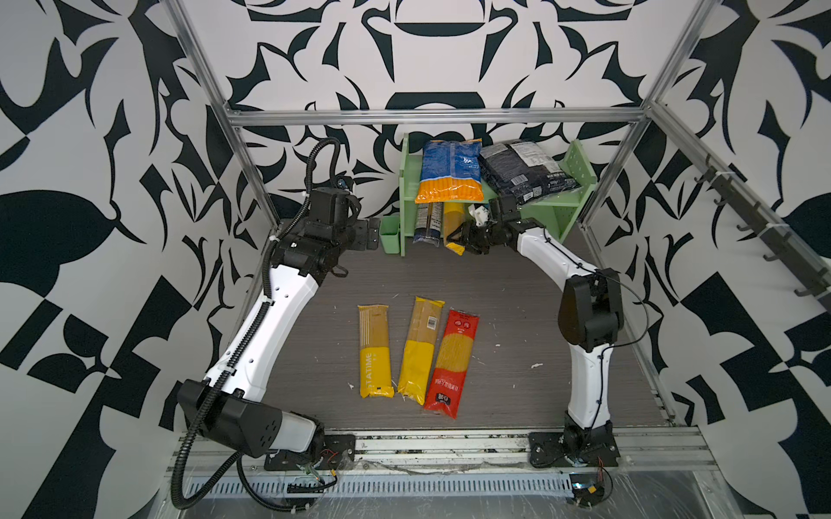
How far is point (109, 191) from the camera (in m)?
0.60
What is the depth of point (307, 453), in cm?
63.5
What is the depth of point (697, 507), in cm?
70.1
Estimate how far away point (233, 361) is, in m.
0.41
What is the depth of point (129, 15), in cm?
64.8
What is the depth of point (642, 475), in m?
0.72
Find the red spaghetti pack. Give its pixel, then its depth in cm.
(447, 386), 82.1 cm
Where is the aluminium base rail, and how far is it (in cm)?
(489, 465), 73.4 cm
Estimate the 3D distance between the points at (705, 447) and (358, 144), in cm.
120.5
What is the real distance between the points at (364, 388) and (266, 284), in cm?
47.4
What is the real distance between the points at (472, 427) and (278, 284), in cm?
59.3
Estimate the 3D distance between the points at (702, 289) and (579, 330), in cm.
43.9
